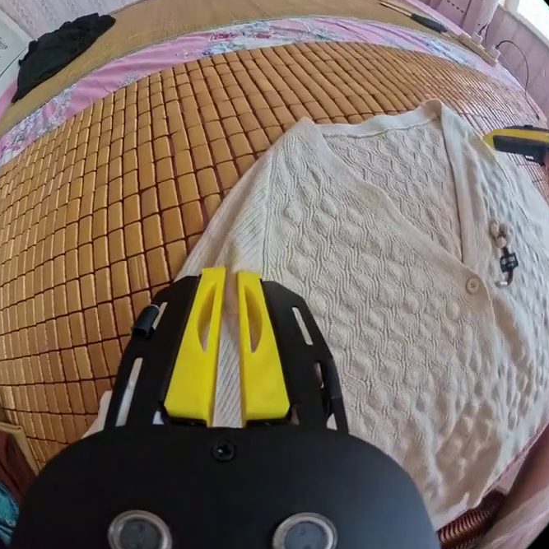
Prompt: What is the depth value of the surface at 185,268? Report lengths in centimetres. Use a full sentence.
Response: The surface at 185,268 lies at roughly 21.2 cm from the camera.

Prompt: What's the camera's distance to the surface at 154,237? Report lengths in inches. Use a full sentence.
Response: The z-distance from the camera to the surface at 154,237 is 8.9 in.

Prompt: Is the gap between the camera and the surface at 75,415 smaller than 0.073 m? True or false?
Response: False.

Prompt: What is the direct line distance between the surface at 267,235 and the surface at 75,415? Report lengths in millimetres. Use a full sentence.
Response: The surface at 267,235 and the surface at 75,415 sit about 307 mm from each other.

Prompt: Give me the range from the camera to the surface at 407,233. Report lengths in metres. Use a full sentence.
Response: Measured from the camera, the surface at 407,233 is 0.233 m away.

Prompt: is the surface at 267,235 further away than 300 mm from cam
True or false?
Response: False.

